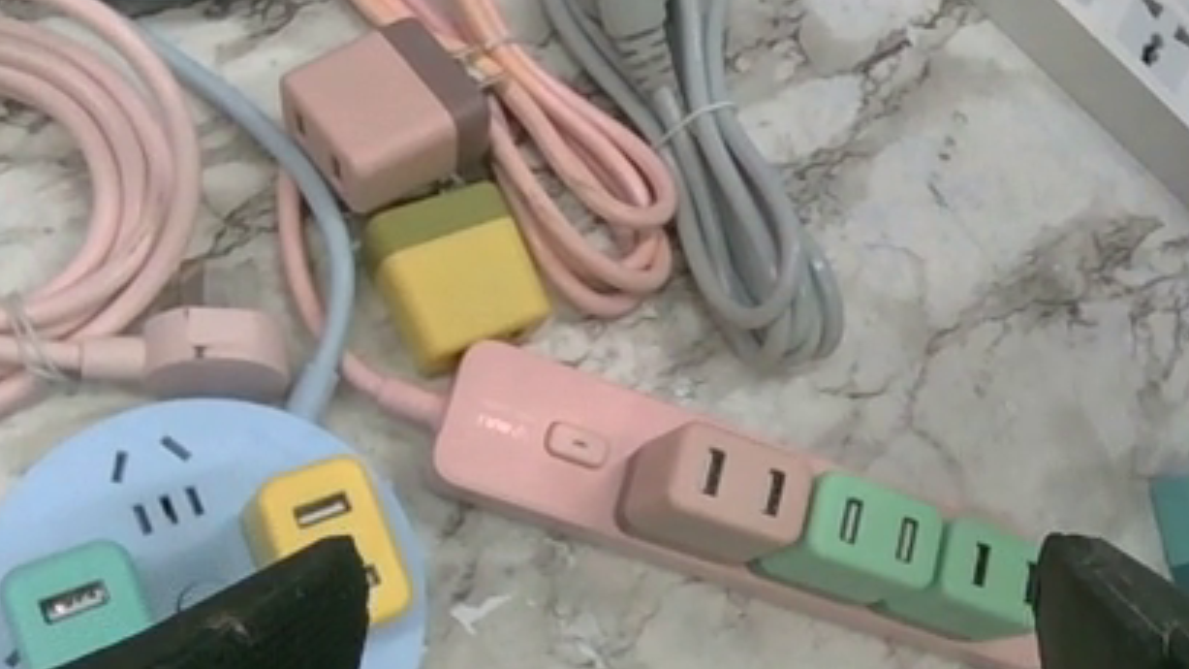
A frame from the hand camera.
Question: Suppose a depth sensor read the white power strip at (1114, 39) as exactly as far away as the round blue socket hub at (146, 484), and the reading for the round blue socket hub was accurate. Was the reading for the white power strip at (1114, 39) too high or too low?
Answer: Too low.

Question: When the wrist drifts left in the image from above the white power strip at (1114, 39), is it going away from or toward the round blue socket hub?
Answer: Toward.

Question: If someone looks at a mirrored copy of this photo, which side, right or left, should they search for the round blue socket hub?
Answer: Right.

Question: If the yellow adapter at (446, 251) tows the white power strip at (1114, 39) behind it, which way is the pair heading in the image, left or right?
Answer: Left.

Question: If the camera's near clipping plane were pushed steadily outward, which of the round blue socket hub or the white power strip at (1114, 39) would get clipped first?
Answer: The round blue socket hub.

